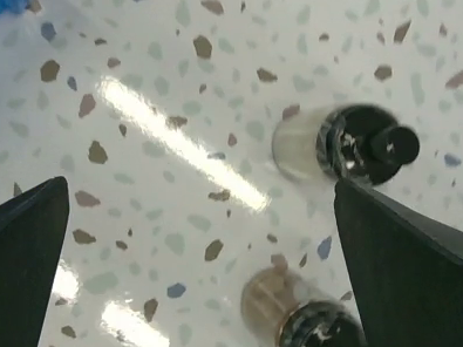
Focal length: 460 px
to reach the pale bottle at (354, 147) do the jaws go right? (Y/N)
Y
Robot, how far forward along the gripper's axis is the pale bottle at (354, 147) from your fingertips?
0.105 metres
